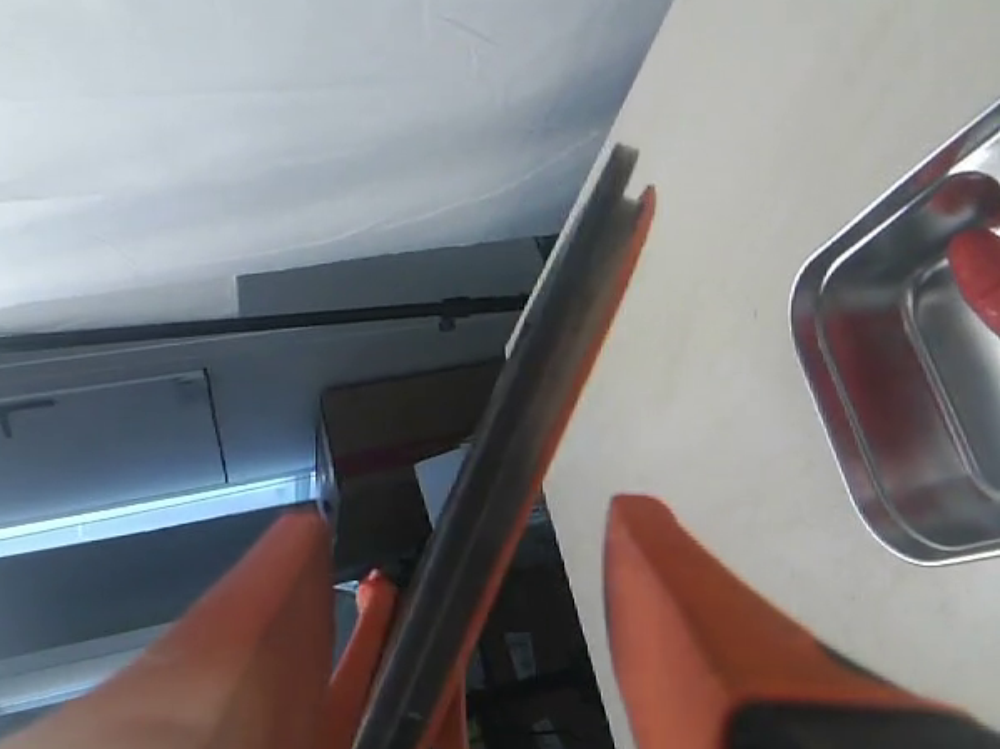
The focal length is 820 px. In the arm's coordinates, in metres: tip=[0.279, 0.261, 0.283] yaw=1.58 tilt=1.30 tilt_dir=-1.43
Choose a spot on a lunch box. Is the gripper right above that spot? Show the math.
Lunch box: at (867, 381)
Spot straight below the gripper: right of the image
Offset right in the image ≈ -0.196 m
Offset up in the image ≈ -0.114 m
Image right, in the arm's axes = (cos(yaw), sin(yaw)) = (cos(1.58), sin(1.58)) = (-0.009, 1.000)
Image up, in the arm's axes = (-sin(yaw), cos(yaw)) = (-1.000, -0.009)
Move = offset right * image right + offset up * image up = -0.196 * (-0.009, 1.000) + (-0.114) * (-1.000, -0.009) = (0.116, -0.195) m
Target = tip + move = (0.279, 0.261) + (0.116, -0.195) = (0.395, 0.066) m
Distance to move = sqrt(0.116^2 + (-0.195)^2) = 0.227 m
Lined up (within 0.02 m)? 0.227 >= 0.02, so no
